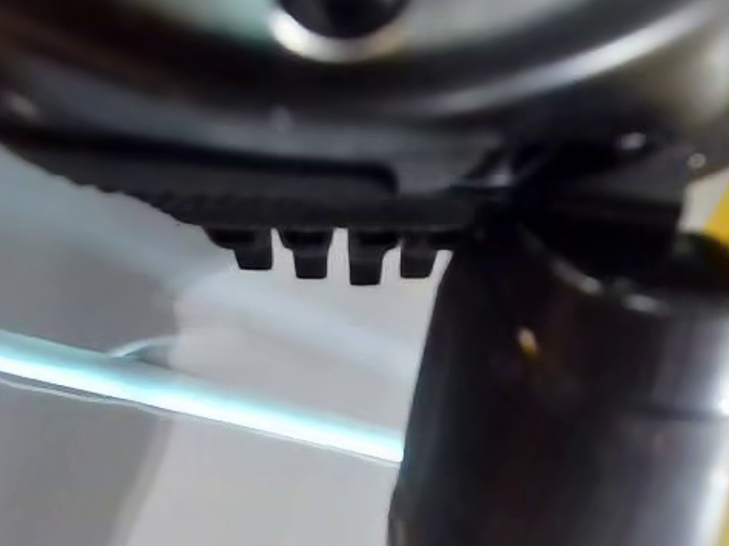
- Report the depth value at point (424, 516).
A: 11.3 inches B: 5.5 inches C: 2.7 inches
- C: 2.7 inches
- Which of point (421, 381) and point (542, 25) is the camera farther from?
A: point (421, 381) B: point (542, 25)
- A: point (421, 381)
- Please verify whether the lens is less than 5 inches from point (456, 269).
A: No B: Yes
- B: Yes
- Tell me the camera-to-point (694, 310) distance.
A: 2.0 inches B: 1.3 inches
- A: 2.0 inches
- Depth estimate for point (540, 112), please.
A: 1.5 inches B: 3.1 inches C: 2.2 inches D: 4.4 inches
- C: 2.2 inches
